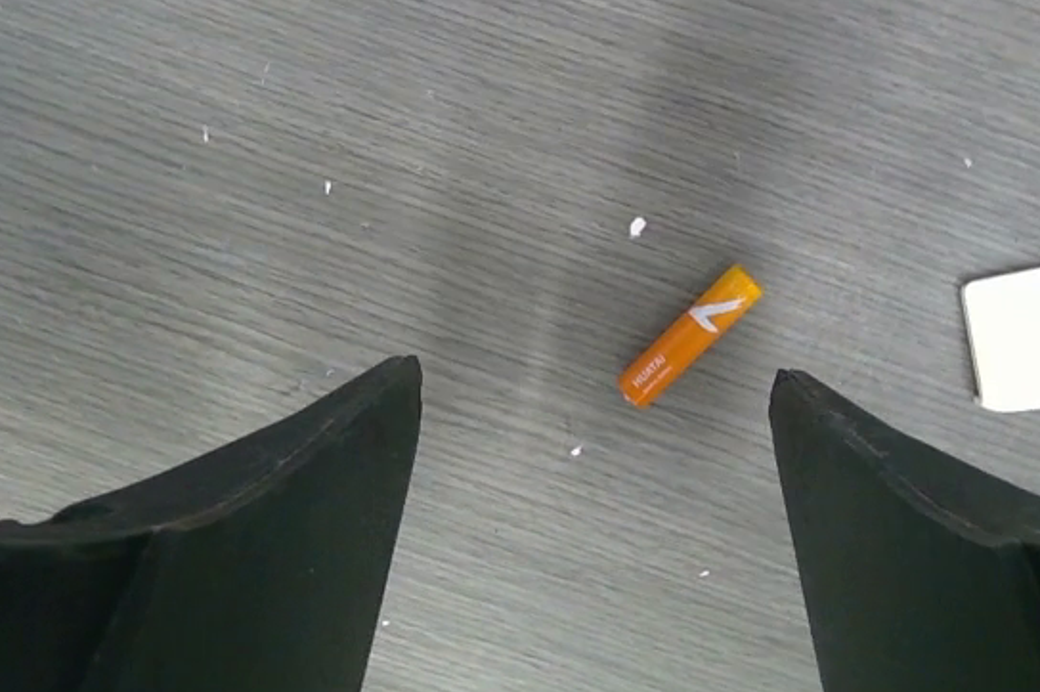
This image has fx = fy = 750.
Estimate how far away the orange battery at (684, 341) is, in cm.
18.6
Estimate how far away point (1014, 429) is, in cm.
19.0
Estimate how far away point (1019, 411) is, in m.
0.19
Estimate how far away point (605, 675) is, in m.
0.21
